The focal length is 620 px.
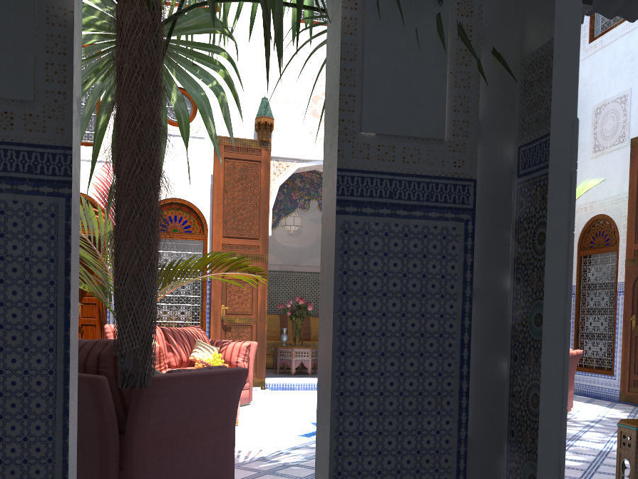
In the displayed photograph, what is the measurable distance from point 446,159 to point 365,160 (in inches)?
9.9

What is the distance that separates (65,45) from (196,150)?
4.76 meters

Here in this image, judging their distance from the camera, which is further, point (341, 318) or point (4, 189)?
point (341, 318)

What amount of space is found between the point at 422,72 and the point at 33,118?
107cm

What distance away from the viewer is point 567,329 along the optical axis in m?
1.62

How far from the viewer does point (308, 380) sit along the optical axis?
6.49m

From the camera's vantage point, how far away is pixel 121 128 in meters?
2.06

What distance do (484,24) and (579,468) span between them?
2393 millimetres

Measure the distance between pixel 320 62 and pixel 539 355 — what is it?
5507 mm

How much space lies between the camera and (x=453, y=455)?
1.81 metres

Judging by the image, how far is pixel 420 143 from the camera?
6.22 ft

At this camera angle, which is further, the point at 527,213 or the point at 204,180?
the point at 204,180

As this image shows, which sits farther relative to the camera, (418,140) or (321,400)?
(418,140)

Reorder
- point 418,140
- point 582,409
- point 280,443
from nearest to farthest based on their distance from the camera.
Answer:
point 418,140 → point 280,443 → point 582,409

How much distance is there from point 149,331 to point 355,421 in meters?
0.75

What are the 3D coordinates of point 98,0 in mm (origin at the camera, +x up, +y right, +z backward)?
(925, -867, -2606)

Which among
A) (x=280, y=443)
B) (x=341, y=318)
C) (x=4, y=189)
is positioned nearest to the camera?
(x=4, y=189)

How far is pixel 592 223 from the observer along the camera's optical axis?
22.3 feet

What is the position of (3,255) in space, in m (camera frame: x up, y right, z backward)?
(-0.04, -0.80, -1.58)

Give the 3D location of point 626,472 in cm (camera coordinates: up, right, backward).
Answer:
(-122, 163, -319)

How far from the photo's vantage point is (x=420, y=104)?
74.8 inches

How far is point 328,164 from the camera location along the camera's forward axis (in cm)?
175

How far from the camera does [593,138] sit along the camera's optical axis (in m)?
6.92
